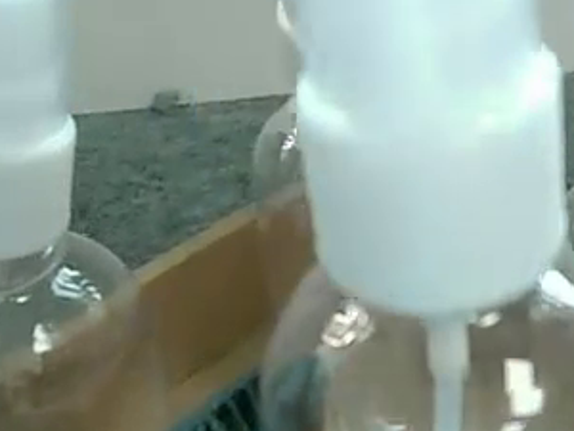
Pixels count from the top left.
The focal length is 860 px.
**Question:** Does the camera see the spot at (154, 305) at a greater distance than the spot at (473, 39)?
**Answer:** yes

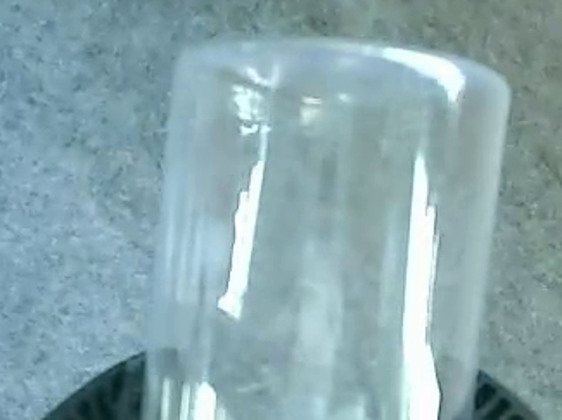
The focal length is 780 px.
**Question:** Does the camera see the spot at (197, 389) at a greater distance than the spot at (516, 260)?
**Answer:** no

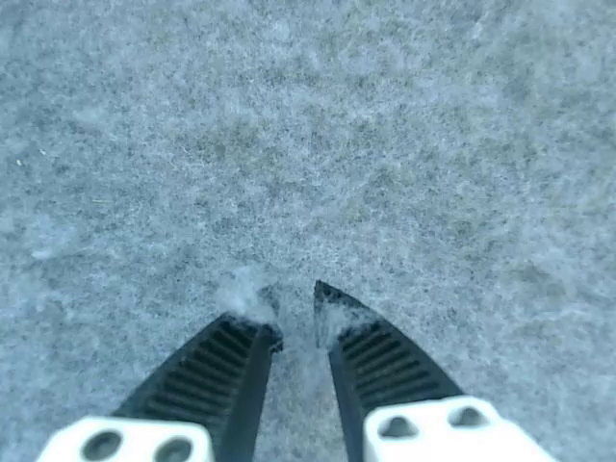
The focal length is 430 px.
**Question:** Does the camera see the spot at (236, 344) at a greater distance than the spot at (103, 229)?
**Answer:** no

